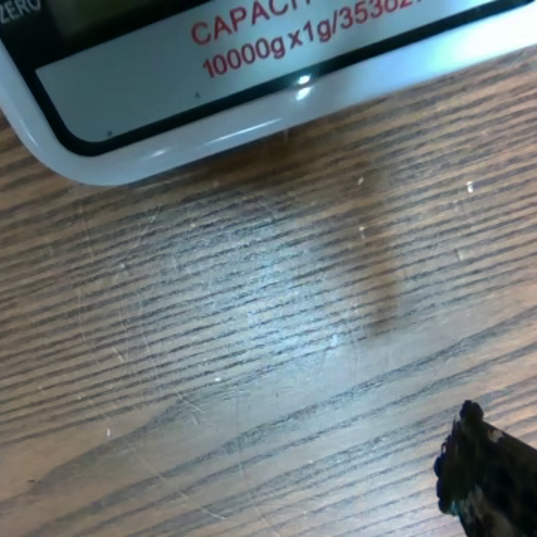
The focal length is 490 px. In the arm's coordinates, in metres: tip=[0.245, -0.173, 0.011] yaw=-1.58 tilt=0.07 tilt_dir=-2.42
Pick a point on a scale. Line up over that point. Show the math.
Scale: at (139, 84)
Spot straight below the gripper: (217, 366)
Gap right in the image ≈ -0.012 m
Gap up in the image ≈ 0.065 m
Image right, in the arm's axes = (cos(yaw), sin(yaw)) = (cos(-1.58), sin(-1.58)) = (-0.009, -1.000)
Image up, in the arm's axes = (-sin(yaw), cos(yaw)) = (1.000, -0.009)
Move = gap right · image right + gap up · image up = -0.012 · (-0.009, -1.000) + 0.065 · (1.000, -0.009) = (0.065, 0.011) m
New position = tip + move = (0.245, -0.173) + (0.065, 0.011) = (0.310, -0.162) m
Length of the move = √(0.065² + 0.011²) = 0.066 m
Already lined up (within 0.02 m)? 0.066 ≥ 0.02, so no
